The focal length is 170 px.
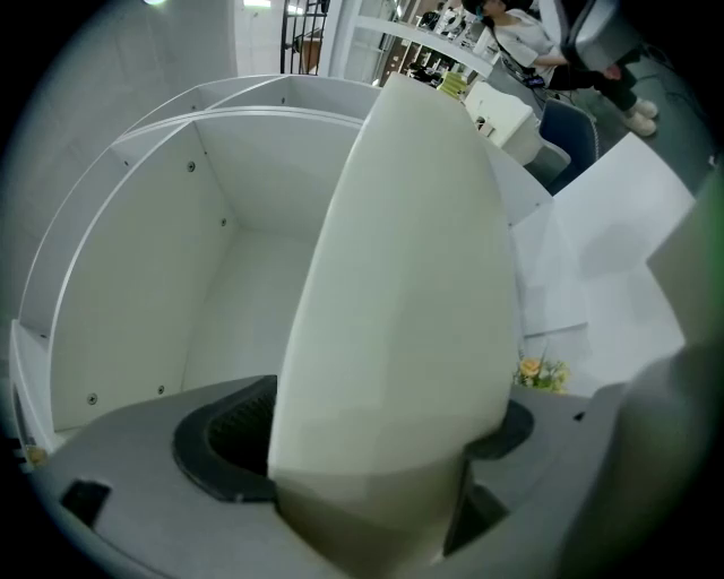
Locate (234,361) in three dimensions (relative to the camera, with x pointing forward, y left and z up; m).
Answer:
(0.241, 0.225, -0.126)

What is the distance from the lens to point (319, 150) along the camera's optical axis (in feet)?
0.55

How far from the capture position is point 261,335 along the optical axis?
26.7 cm

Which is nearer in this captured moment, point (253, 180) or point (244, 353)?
point (253, 180)

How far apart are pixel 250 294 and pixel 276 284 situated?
0.05 metres

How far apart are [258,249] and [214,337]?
0.623 feet

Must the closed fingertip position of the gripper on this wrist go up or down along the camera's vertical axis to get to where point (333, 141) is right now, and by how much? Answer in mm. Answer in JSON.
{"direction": "up", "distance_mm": 218}

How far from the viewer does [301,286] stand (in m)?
0.31

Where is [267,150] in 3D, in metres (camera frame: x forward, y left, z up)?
(0.165, 0.124, 0.177)

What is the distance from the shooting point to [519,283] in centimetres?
47.4

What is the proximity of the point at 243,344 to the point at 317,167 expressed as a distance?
30.1cm

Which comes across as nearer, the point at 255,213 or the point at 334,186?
the point at 334,186

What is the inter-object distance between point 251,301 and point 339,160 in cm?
27.2

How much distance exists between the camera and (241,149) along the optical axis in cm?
15.9

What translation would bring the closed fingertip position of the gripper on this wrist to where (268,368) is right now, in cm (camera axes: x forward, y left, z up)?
(14.4, 17.2, -8.2)

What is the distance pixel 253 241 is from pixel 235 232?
1.91 inches

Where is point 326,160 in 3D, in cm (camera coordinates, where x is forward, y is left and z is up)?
(17.7, 4.7, 15.8)

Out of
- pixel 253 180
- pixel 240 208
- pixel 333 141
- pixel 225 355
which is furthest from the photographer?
pixel 240 208

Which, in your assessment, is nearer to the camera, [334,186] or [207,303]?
[334,186]

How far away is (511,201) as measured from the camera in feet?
1.44

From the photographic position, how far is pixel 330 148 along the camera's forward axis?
0.16m

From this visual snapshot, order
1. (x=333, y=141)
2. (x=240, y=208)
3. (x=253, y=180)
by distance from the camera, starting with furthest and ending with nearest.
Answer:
(x=240, y=208), (x=253, y=180), (x=333, y=141)

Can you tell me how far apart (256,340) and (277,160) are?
0.28 metres

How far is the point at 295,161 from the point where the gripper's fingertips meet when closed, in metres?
0.25

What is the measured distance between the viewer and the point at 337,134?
14.5 cm

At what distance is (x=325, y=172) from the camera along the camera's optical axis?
0.19 metres
